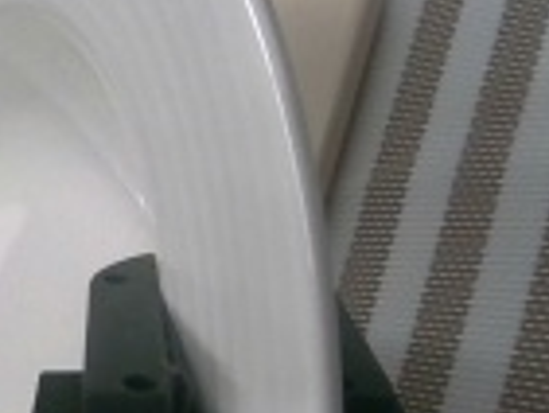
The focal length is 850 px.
What distance separates pixel column 274, row 216 from the camera (cm)? No need to be exact. Reply in plain English.
Seen from the camera, pixel column 274, row 216 lies at a depth of 8 centimeters.

Say which is more distant from the camera: pixel column 36, row 87 or pixel column 496, row 40. Reply in plain English.
In terms of distance to the camera, between pixel column 36, row 87 and pixel column 496, row 40 the larger belongs to pixel column 496, row 40.

I'd like the distance from the camera to pixel column 356, row 204. Report lengths in cm. No need to be exact. Reply in plain English.
Along the camera's viewing axis, pixel column 356, row 204 is 21 centimeters out.

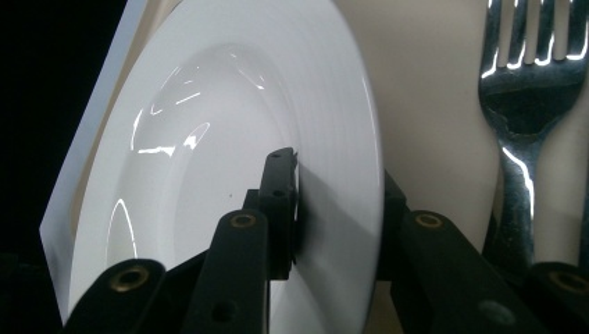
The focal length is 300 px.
What distance separates pixel column 149, row 152 from the camera (cm)? No need to be exact. Reply in plain English.
Seen from the camera, pixel column 149, row 152 lies at a depth of 19 centimeters.

Say which is more distant from the camera: pixel column 167, row 46 or pixel column 520, row 57. Reply in plain English.
In terms of distance to the camera, between pixel column 167, row 46 and pixel column 520, row 57 the larger belongs to pixel column 167, row 46.

I'd like the distance from the camera to pixel column 150, row 109. Report lengths in cm. No need to be exact. Reply in plain English.
Along the camera's viewing axis, pixel column 150, row 109 is 18 centimeters out.

